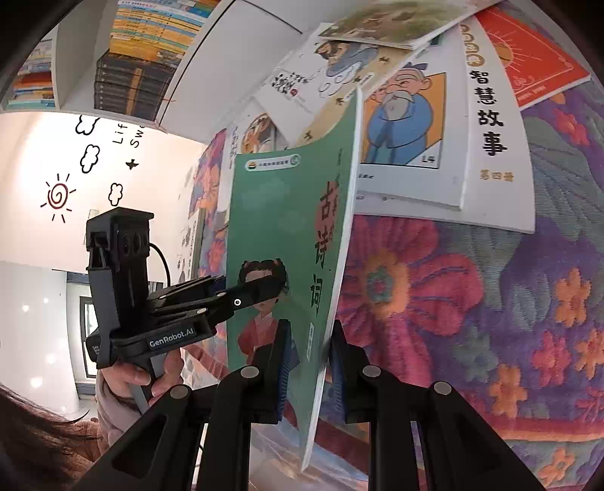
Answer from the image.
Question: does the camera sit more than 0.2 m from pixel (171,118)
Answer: Yes.

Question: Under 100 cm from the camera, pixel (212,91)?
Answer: Yes.

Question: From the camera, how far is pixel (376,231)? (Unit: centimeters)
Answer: Somewhere near 14.8 cm.

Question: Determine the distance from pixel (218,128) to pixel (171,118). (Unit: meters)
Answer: Roughly 0.166 m.

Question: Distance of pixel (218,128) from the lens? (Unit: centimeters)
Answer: It's about 54.5 cm away.

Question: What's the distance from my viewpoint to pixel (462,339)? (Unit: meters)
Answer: Close to 0.099 m.

